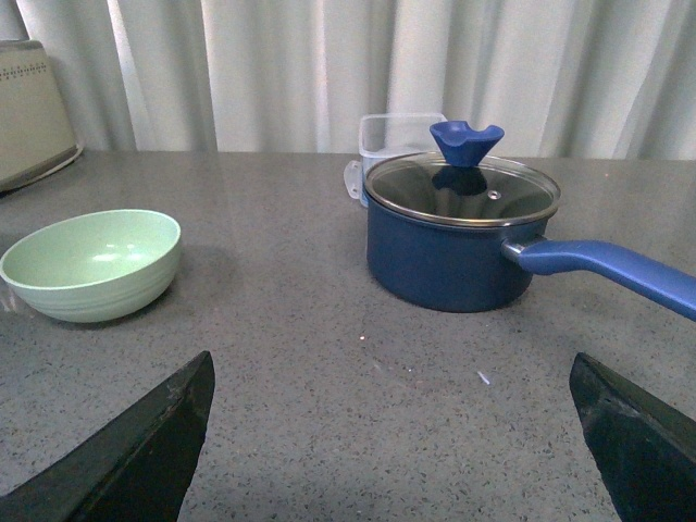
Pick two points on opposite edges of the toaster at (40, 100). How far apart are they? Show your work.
Real size ≈ 20.9 cm
Endpoints: (40, 44), (40, 177)
Size in the image = 177 - 44 = 133 px
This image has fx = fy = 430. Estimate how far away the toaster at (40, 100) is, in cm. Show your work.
Distance from the camera = focal length · real size / size in the image = 430 · 20.9 / 133 = 67.6 cm
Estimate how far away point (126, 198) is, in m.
0.603
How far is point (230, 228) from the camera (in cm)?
51.6
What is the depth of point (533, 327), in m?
0.356
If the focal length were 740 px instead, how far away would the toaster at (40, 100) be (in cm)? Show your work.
Distance from the camera = focal length · real size / size in the image = 740 · 20.9 / 133 = 116.3 cm
